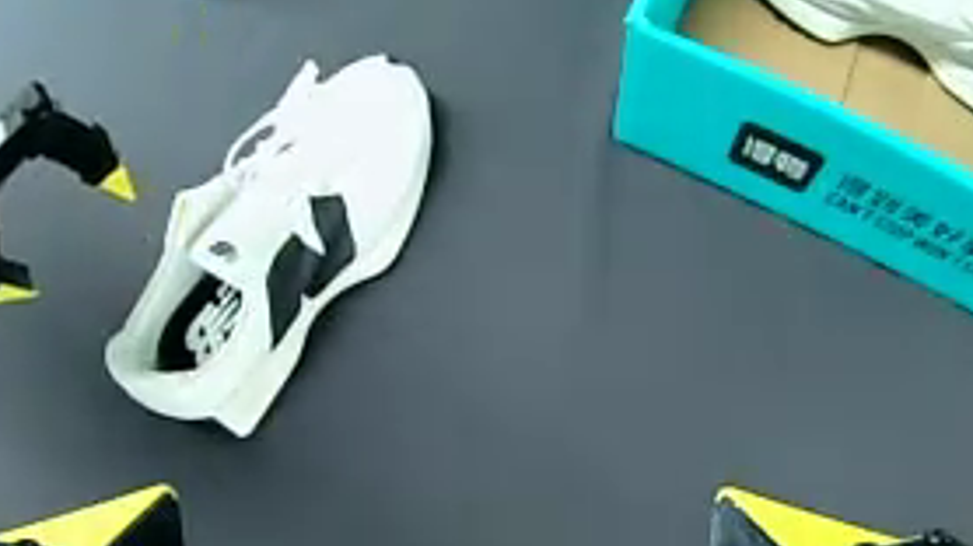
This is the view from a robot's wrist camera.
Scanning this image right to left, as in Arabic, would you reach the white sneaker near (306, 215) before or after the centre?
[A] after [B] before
[A]

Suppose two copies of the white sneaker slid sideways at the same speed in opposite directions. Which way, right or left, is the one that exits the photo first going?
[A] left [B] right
[A]

